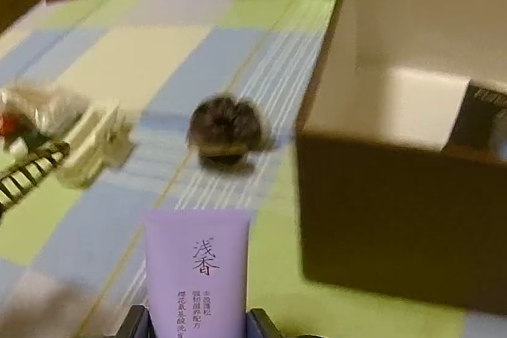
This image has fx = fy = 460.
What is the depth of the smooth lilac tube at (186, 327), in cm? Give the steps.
Real size ≈ 2.6 cm
Opposite edges: (151, 327), (244, 327)
Size in the image = 244 − 151 = 93 px
Depth = focal length × real size ÷ size in the image = 460 × 2.6 ÷ 93 = 12.9 cm
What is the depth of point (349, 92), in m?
0.346
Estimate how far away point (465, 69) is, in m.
0.352
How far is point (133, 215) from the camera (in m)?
0.337
